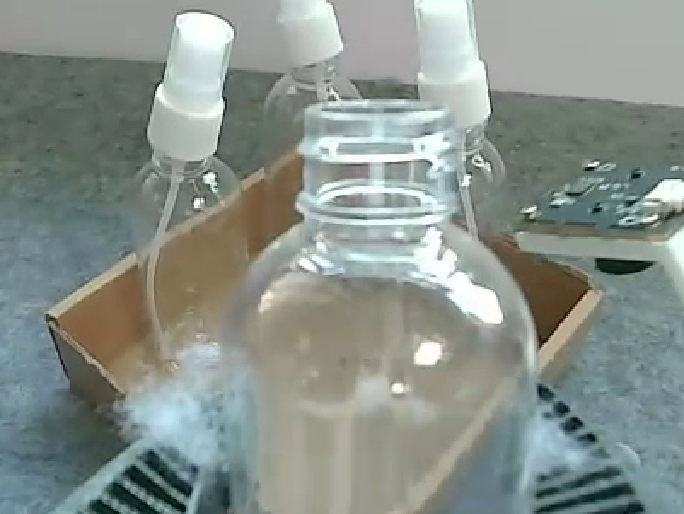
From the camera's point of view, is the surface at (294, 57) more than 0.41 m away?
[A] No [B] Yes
[A]
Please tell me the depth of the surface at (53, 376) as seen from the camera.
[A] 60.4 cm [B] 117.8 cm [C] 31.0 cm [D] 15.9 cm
[C]
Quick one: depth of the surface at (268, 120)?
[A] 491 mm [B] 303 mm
[B]
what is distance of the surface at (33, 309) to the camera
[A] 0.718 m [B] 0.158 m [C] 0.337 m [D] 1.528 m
[C]
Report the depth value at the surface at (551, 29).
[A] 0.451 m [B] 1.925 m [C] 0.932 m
[A]
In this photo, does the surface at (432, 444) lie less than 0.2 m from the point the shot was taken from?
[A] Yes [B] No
[A]
